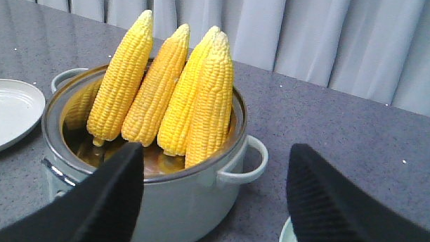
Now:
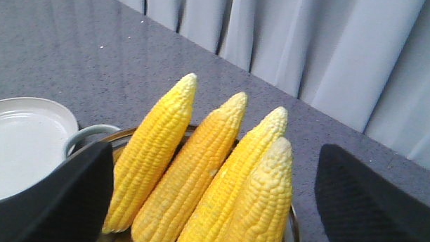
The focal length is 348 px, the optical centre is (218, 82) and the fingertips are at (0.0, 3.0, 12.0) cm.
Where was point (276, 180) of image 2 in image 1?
[222, 56]
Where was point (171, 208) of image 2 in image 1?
[150, 107]
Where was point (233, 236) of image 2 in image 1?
[201, 100]
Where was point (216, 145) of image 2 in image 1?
[174, 60]
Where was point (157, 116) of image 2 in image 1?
[128, 42]
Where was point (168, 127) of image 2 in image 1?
[139, 49]
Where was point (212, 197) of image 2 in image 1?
[179, 92]
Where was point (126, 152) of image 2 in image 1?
[108, 73]
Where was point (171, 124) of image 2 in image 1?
[140, 46]
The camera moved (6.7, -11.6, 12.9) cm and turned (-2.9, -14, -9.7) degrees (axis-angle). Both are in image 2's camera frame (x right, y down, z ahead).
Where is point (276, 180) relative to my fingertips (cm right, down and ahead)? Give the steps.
In image 1: (222, 56)
Lens distortion: small
Corrected for the turn = (222, 56) rotated by (2.9, 14, 9.7) degrees = (315, 45)
Disparity in y = 45 − 180 = -135 px
Pixels from centre = 45 − 82 = -37 px
Depth = (focal length × move down − pixels from centre × move ahead) ÷ disparity = (348 × (-11.6) − (-37) × 12.9) ÷ (-135) = (-4036.8 − (-477.3)) ÷ (-135) = -3559.5 ÷ (-135) = 26.4 cm
Right of the camera = (x − centre x) × depth ÷ focal length = (276 − 218) × 26.4 ÷ 348 = 4.4 cm
Down from the camera = (y − centre y) × depth ÷ focal length = (180 − 82) × 26.4 ÷ 348 = 7.4 cm
From the fingertips = (right, down, depth) − fingertips = (4.4, 7.4, 26.4) − (0.0, 3.0, 12.0) = (4.4, 4.4, 14.4) cm
Between the fingers? no
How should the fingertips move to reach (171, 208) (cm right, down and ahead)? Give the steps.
In image 1: (150, 107)
Lens distortion: small
Corrected for the turn = (150, 107) rotated by (2.9, 14, 9.7) degrees = (234, 85)
Disparity in y = 85 − 208 = -123 px
Pixels from centre = 85 − 82 = 3 px
Depth = (focal length × move down − pixels from centre × move ahead) ÷ disparity = (348 × (-11.6) − 3 × 12.9) ÷ (-123) = (-4036.8 − 38.7) ÷ (-123) = -4075.5 ÷ (-123) = 33.1 cm
Right of the camera = (x − centre x) × depth ÷ focal length = (171 − 218) × 33.1 ÷ 348 = -4.5 cm
Down from the camera = (y − centre y) × depth ÷ focal length = (208 − 82) × 33.1 ÷ 348 = 12.0 cm
From the fingertips = (right, down, depth) − fingertips = (-4.5, 12.0, 33.1) − (0.0, 3.0, 12.0) = (-4.5, 9.0, 21.1) cm
Between the fingers? no
